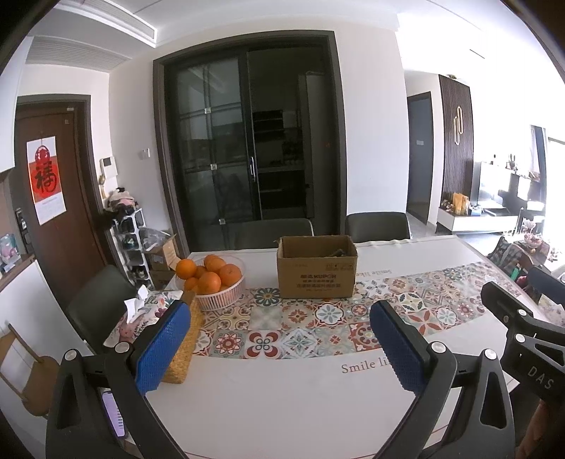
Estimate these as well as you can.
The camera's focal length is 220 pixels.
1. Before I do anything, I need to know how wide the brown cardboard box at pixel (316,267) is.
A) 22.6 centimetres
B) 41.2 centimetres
A
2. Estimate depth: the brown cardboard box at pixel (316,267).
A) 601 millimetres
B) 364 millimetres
A
